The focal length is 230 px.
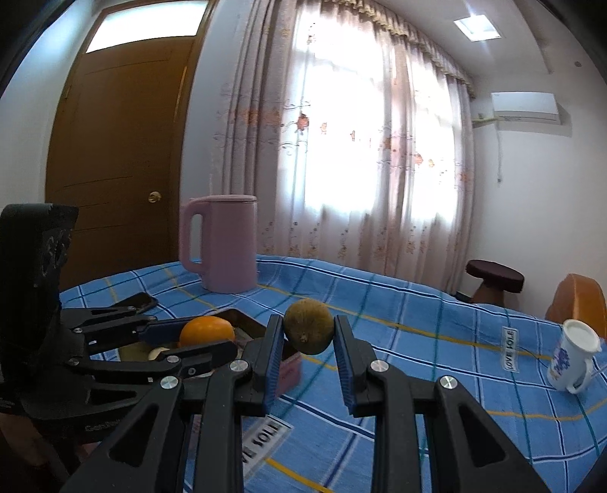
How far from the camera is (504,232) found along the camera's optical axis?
1.702 meters

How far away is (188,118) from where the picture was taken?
89.0 centimetres

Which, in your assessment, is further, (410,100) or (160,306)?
(410,100)

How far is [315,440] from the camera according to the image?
0.179 meters

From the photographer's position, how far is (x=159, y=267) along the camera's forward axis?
512 millimetres

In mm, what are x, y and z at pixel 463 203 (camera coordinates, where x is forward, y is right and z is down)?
(1864, 1549, -569)

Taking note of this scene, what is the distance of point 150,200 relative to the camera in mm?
915

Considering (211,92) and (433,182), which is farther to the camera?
(433,182)

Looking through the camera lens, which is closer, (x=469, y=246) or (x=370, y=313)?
(x=370, y=313)

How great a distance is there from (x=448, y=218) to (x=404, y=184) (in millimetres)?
723

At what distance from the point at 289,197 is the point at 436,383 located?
3.809ft

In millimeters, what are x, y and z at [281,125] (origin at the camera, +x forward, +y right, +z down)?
(1034, -125, -686)

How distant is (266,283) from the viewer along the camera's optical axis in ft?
1.836

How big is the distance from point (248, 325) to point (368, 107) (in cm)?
143.9

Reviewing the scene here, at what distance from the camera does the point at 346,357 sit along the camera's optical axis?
0.277ft

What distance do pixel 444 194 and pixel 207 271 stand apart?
2018mm

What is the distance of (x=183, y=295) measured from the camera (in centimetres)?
45.3

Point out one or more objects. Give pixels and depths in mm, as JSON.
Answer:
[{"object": "brown kiwi-like fruit", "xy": [308, 331], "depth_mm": 106}]
